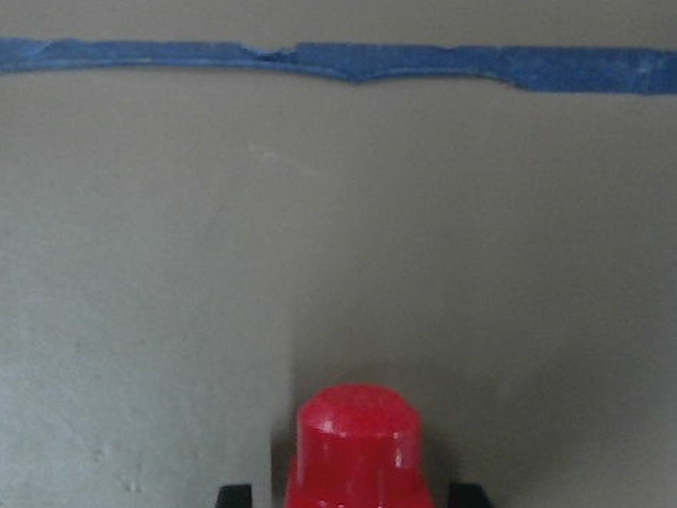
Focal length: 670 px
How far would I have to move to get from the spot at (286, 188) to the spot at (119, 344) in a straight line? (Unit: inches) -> 2.2 inches.
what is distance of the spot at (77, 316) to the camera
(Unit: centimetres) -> 15.9 centimetres.
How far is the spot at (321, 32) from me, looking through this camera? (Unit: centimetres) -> 15.5 centimetres.
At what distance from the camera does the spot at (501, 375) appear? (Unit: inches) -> 6.4 inches.
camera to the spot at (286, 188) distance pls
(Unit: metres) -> 0.157 metres.
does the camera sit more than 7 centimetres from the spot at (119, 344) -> Yes.
